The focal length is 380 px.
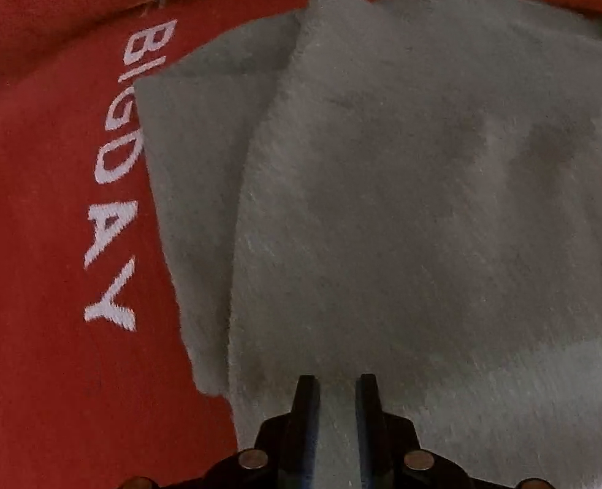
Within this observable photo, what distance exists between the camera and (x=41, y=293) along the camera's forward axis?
193 millimetres

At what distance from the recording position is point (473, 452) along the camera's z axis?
0.404 ft

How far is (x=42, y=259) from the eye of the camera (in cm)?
19.7

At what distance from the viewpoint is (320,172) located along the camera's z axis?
166mm

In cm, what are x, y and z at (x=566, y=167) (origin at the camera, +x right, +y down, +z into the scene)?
(14.0, -4.6, 16.5)

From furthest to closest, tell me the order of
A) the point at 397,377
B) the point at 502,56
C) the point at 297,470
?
the point at 502,56 > the point at 397,377 > the point at 297,470

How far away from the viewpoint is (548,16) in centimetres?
21.2

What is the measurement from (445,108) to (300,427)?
0.548 feet

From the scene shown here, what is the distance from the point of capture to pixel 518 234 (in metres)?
0.153

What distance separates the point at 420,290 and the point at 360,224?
0.036 meters

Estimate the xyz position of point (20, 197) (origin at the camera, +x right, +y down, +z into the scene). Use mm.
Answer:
(-197, -39, 211)

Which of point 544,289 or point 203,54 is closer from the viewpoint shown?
point 544,289

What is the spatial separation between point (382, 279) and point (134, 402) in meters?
0.140

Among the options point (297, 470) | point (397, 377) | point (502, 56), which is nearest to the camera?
point (297, 470)

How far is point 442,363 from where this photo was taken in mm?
136

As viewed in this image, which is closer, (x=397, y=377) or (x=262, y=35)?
(x=397, y=377)

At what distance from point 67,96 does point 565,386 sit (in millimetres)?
351

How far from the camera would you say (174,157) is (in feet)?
0.634

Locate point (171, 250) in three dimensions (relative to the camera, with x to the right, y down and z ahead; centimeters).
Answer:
(-6.2, 0.2, 17.5)

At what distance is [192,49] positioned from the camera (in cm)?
22.0

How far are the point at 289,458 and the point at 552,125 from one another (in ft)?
0.710

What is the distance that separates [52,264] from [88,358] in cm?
6.3

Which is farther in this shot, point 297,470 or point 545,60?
point 545,60
